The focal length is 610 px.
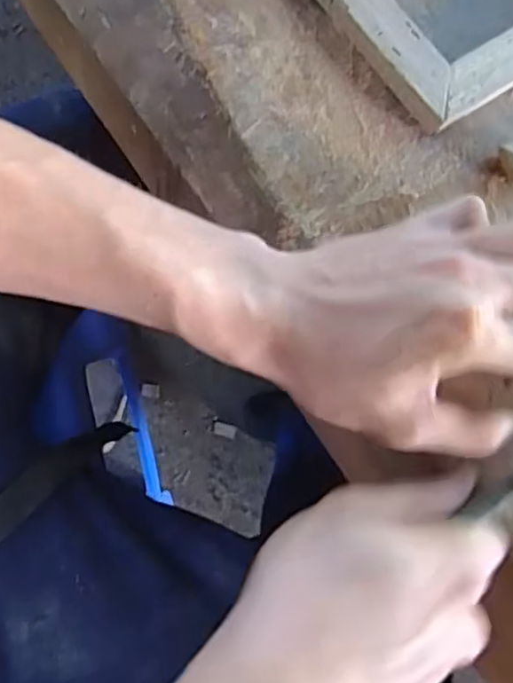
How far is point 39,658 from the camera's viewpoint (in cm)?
40.9

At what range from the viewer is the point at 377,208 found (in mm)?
318

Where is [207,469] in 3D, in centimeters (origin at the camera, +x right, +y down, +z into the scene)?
(-8.0, 18.3, 98.8)

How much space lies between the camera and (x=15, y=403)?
1.497ft

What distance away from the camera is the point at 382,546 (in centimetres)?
25.6

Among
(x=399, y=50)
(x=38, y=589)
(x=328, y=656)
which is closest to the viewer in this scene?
(x=328, y=656)

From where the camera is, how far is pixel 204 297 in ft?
0.837

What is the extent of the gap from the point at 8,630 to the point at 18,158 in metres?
0.306

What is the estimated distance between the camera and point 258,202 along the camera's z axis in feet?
1.047

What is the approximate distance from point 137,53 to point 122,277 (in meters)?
0.165

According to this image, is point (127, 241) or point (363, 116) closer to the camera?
point (127, 241)

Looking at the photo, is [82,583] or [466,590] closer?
[466,590]

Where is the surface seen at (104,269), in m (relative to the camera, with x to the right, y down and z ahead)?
(-0.062, -0.031, 0.244)

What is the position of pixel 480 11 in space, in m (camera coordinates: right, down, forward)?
(0.127, -0.188, 0.331)

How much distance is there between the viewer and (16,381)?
461 millimetres

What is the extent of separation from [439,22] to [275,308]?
0.200 meters

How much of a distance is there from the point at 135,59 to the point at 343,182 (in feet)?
0.469

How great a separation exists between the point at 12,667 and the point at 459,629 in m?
0.278

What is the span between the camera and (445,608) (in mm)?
257

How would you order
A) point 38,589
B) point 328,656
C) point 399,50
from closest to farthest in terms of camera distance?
point 328,656 → point 399,50 → point 38,589

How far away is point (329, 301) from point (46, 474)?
11.20 inches

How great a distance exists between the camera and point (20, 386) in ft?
1.524

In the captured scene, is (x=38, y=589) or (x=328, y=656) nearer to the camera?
(x=328, y=656)
